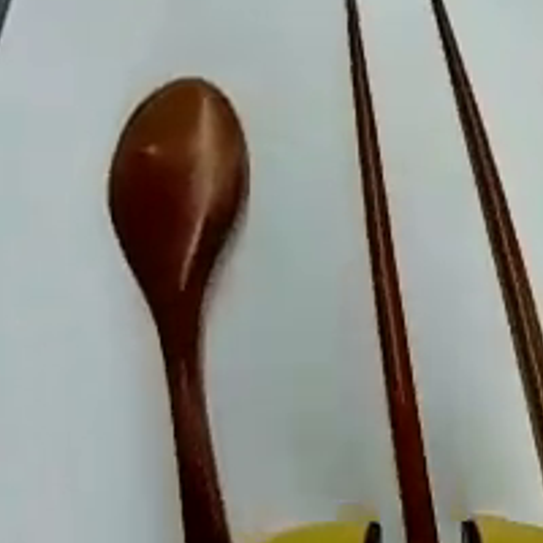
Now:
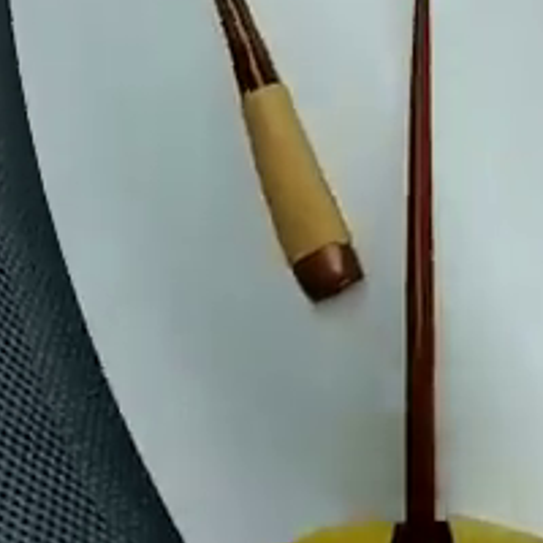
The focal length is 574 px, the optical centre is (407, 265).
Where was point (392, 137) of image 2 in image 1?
out of view
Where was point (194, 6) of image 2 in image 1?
[136, 383]
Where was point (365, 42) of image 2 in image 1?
hidden
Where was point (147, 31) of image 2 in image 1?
[84, 384]
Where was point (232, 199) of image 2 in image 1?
out of view
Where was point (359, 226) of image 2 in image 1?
out of view
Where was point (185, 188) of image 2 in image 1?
out of view
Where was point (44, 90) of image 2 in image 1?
out of view
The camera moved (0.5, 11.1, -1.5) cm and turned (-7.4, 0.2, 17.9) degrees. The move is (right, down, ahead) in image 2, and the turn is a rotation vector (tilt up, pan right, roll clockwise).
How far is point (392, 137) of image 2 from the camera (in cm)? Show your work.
Match in image 1: out of view, so can't triangulate
Depth by eye ≈ 14.0 cm
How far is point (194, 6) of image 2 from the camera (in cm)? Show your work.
Match in image 1: (136, 383)
Lens distortion: too large to triangulate
Depth by eye ≈ 15.2 cm
